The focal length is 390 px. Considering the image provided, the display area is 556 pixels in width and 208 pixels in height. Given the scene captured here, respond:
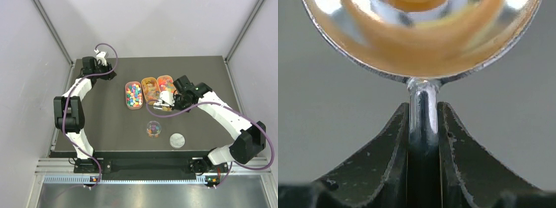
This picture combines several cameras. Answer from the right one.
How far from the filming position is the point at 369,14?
9.7cm

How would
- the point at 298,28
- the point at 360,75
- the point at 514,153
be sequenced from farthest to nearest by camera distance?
the point at 514,153 → the point at 360,75 → the point at 298,28

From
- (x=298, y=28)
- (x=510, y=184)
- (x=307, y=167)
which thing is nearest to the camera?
(x=510, y=184)

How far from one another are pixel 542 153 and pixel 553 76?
0.334 feet

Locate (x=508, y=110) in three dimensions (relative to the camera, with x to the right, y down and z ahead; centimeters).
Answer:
(8.4, 0.5, 35.5)

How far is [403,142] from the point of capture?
0.353 feet

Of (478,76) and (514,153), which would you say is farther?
(514,153)

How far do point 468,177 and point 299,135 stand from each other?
269 mm

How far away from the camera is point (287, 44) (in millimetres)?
274

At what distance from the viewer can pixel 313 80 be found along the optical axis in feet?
0.98

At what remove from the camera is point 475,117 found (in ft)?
1.16

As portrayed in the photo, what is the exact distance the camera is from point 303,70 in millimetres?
290

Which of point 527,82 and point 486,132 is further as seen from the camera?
point 486,132

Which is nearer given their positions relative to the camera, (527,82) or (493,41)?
(493,41)

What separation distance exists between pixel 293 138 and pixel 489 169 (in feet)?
0.89

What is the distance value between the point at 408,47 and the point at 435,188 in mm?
37

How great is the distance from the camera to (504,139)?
1.243ft

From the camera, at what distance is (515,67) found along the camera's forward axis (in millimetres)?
322

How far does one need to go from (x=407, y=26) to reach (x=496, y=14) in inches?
0.90

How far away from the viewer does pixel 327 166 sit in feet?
1.18

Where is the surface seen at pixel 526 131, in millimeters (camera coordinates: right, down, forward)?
(106, 26, 377)

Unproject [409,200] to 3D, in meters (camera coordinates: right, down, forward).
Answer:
(-0.002, 0.023, 0.099)
